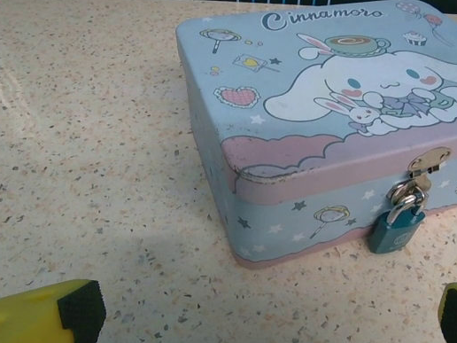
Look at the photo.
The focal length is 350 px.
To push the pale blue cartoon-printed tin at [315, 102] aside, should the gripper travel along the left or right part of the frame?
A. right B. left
A
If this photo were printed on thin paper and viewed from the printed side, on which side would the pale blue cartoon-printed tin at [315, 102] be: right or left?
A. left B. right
B
